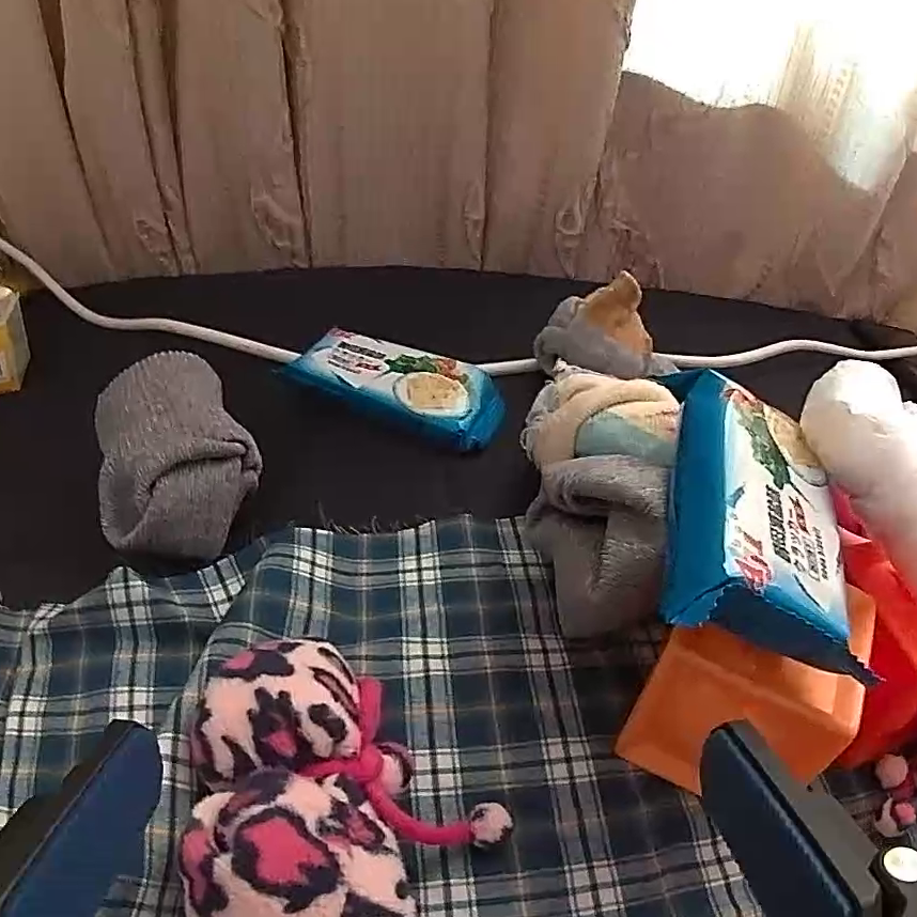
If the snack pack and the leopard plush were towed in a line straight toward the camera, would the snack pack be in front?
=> No.
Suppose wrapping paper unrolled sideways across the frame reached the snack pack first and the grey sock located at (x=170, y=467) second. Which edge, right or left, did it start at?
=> Right.
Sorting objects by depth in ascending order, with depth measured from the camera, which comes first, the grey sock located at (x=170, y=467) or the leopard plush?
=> The leopard plush.
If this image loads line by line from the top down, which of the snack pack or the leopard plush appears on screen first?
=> The snack pack.
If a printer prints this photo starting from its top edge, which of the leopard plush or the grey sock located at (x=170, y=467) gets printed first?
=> The grey sock.
